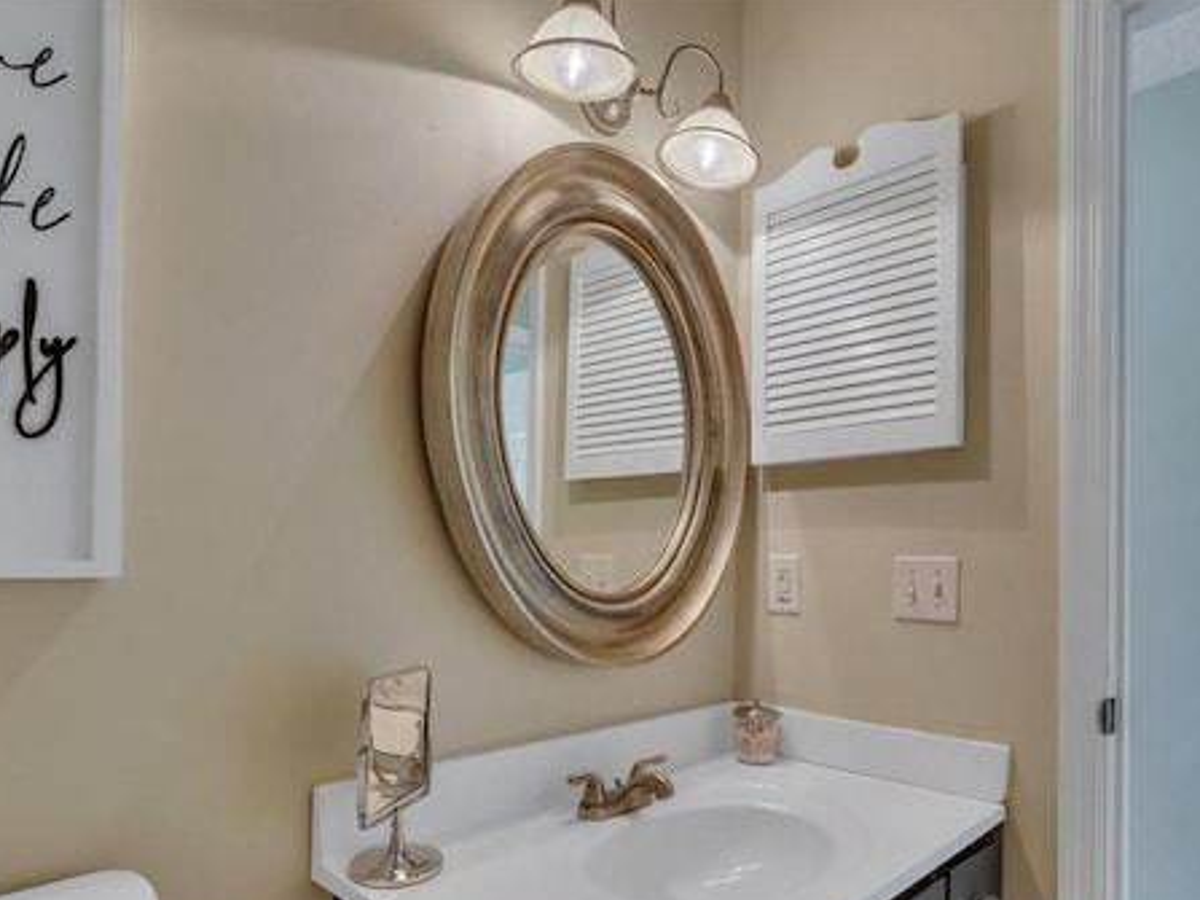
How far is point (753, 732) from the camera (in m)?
1.52
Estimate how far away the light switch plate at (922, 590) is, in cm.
138.7
